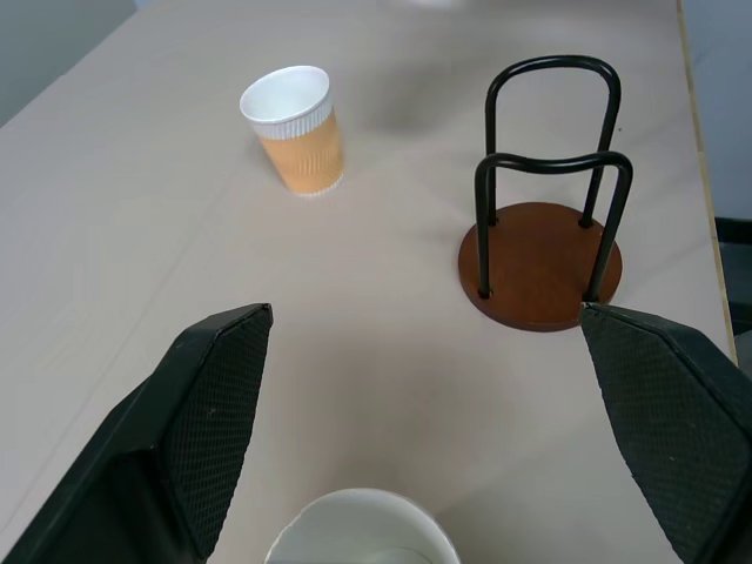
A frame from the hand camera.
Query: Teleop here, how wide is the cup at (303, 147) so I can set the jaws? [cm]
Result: Maybe 6.0 centimeters.
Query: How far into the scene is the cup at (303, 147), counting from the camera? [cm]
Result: 35.9 centimeters, roughly.
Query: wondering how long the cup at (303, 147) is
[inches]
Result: close to 4.1 inches
